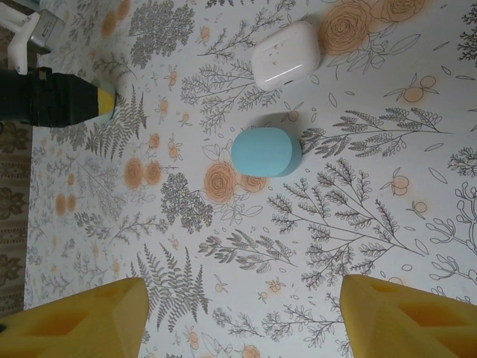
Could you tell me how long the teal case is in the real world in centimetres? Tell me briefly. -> The object referred to as the teal case is roughly 6.1cm long.
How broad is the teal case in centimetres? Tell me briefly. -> The teal case has a width of 4.0cm.
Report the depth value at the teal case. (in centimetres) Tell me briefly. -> Looking through the camera, the teal case is about 23.3cm away.
